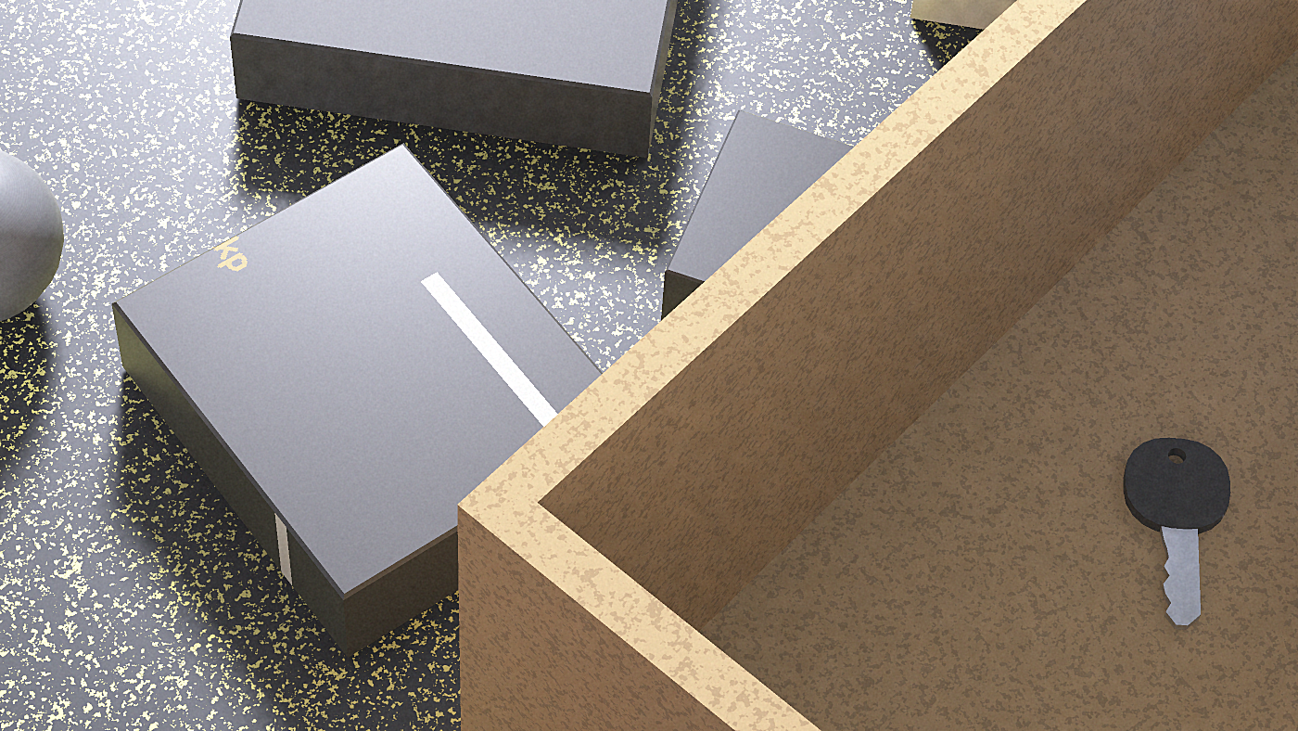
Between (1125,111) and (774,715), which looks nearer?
(774,715)

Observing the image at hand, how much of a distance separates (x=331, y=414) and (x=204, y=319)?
1.47 inches

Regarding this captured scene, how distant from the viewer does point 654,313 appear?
2.383ft

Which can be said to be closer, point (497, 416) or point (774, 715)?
point (774, 715)

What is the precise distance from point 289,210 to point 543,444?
0.162m

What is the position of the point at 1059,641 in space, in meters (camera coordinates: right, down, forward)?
(0.088, 0.059, 0.680)

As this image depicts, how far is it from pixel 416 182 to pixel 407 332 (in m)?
0.041

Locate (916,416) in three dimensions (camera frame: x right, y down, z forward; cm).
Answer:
(6.0, 1.1, 70.8)

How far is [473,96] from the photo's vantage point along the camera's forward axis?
741mm

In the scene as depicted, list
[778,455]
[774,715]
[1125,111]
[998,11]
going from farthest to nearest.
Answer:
1. [998,11]
2. [1125,111]
3. [778,455]
4. [774,715]

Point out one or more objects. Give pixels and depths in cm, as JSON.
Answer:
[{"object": "key", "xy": [1177, 511], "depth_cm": 69.6}]

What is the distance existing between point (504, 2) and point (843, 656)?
7.03 inches

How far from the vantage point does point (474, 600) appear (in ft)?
1.901

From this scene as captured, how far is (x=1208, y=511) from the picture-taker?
696 mm

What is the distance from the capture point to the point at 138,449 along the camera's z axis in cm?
70.0

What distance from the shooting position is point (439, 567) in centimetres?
66.9

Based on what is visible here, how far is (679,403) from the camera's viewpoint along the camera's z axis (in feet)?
1.914

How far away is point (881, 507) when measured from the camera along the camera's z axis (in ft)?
2.285
